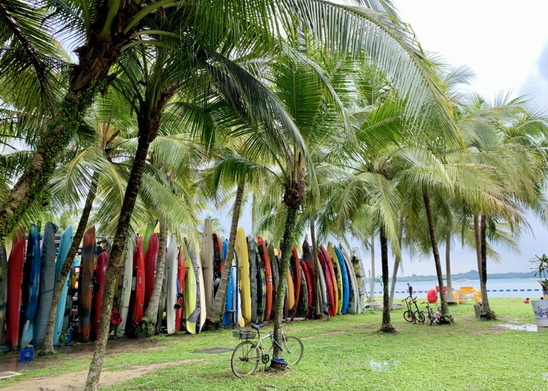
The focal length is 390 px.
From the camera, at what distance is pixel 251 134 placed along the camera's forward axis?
6617mm

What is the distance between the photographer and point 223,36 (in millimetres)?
4484

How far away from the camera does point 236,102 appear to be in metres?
4.94

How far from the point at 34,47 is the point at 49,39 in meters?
0.22

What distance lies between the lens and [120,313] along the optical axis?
9.82 metres

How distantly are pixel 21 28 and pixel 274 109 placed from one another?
9.97 ft

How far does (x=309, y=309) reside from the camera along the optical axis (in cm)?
1421

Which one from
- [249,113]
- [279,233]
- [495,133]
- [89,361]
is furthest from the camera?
[279,233]

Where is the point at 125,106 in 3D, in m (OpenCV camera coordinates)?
(-2.91, -1.75, 7.65)

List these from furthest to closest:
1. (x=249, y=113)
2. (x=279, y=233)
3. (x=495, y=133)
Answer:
(x=279, y=233) > (x=495, y=133) > (x=249, y=113)

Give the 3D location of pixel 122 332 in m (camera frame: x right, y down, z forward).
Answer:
(-3.81, 3.43, 9.80)

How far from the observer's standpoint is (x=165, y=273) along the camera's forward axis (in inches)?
436

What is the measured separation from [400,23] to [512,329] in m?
9.38

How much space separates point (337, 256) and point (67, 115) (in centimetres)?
1402

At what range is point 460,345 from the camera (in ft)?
25.9

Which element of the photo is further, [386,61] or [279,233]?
[279,233]

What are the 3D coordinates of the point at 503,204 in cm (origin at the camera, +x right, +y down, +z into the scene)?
(546, 20, 930)

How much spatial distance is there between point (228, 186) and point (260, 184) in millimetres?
1804

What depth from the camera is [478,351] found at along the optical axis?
23.5ft

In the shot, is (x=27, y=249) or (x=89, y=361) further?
(x=27, y=249)

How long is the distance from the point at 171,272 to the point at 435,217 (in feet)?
35.0

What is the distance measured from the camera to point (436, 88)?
10.8 feet

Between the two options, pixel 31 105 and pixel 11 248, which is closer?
pixel 31 105
